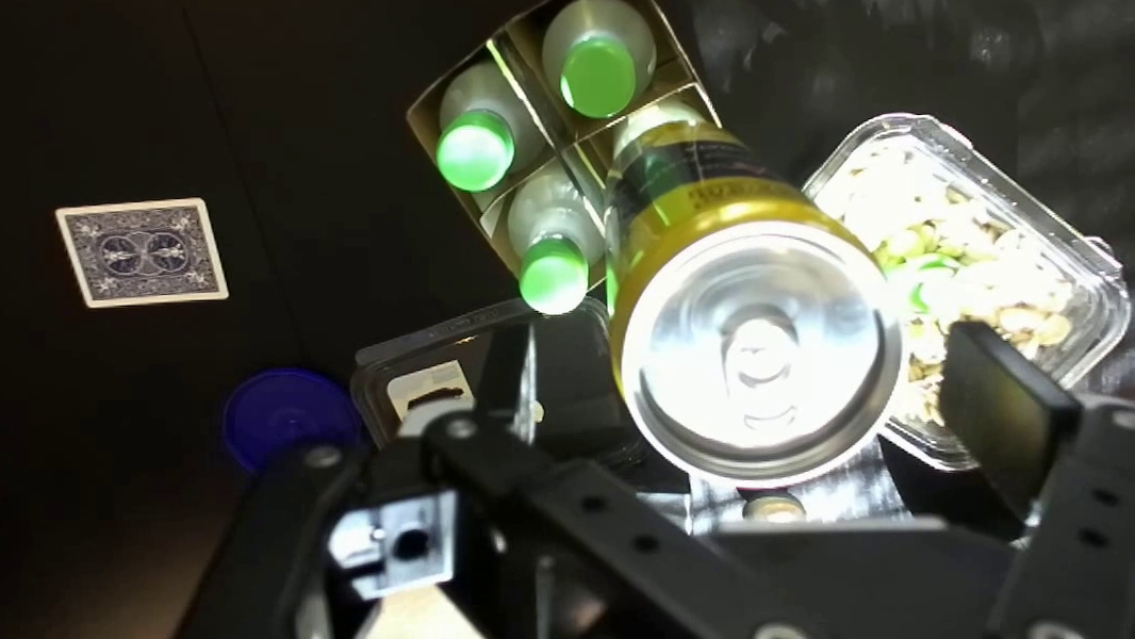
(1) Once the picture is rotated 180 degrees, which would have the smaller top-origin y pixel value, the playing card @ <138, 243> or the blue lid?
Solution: the blue lid
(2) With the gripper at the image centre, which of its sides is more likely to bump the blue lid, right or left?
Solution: left
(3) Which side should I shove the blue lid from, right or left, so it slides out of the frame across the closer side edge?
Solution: right
